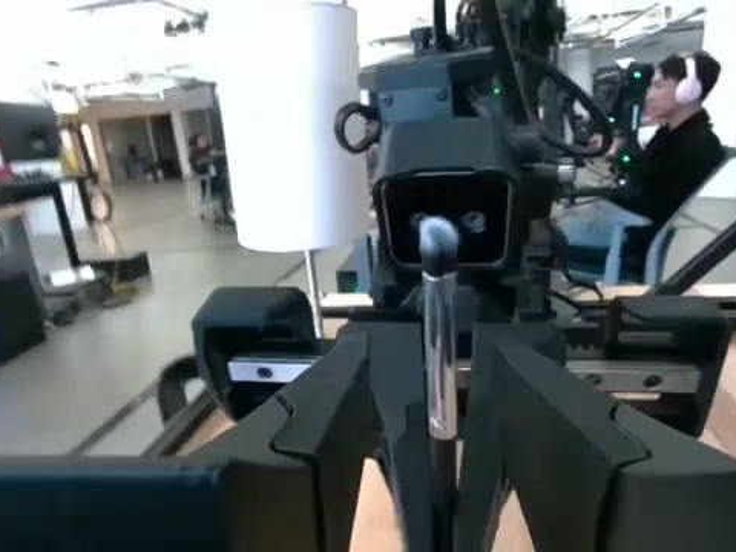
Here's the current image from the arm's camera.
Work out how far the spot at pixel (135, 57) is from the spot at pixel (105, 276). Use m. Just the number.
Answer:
2.39
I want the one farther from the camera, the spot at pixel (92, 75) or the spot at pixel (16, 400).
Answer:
spot at pixel (92, 75)
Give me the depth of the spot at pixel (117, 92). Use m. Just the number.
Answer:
5.03
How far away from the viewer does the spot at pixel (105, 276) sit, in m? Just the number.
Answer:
3.99
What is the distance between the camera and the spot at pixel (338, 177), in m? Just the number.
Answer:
0.53
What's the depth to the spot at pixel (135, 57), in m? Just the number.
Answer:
4.98
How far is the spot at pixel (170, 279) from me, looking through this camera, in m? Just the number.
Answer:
4.45
